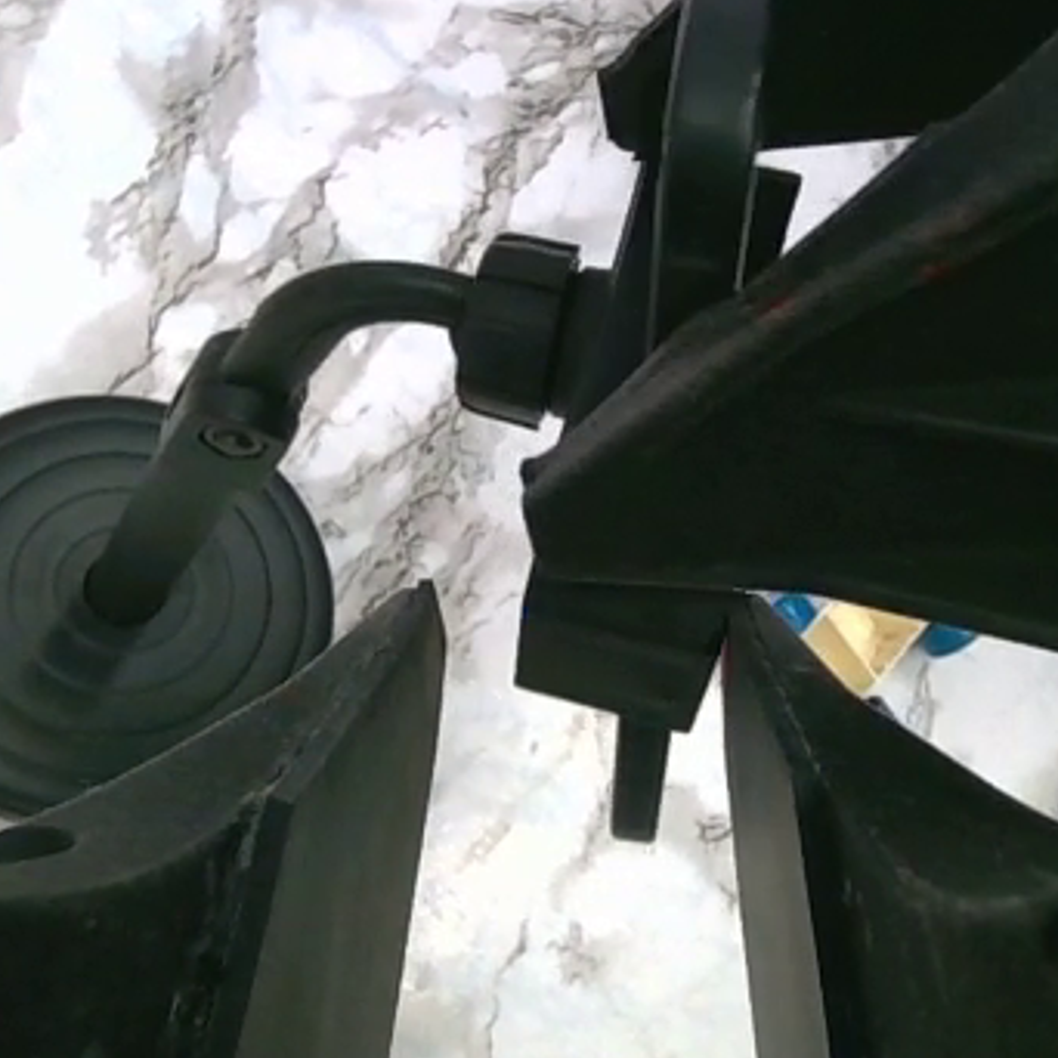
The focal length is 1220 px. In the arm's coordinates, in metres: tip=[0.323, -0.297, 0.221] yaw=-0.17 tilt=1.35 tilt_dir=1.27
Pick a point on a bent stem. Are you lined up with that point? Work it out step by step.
Bent stem: pixel (298, 351)
Spot straight below the gripper: (578, 625)
Gap right in the image ~ -0.031 m
Gap up in the image ~ 0.047 m
Image right, in the arm's axes = (cos(yaw), sin(yaw)) = (cos(-0.17), sin(-0.17)) = (0.986, -0.169)
Image up, in the arm's axes = (-sin(yaw), cos(yaw)) = (0.169, 0.986)
Move = gap right * image right + gap up * image up = -0.031 * (0.986, -0.169) + 0.047 * (0.169, 0.986) = (-0.023, 0.052) m
New position = tip + move = (0.323, -0.297) + (-0.023, 0.052) = (0.300, -0.245) m
Length of the move = sqrt((-0.023)**2 + 0.052**2) = 0.057 m
Lined up (within 0.02 m)? 0.057 >= 0.02, so no
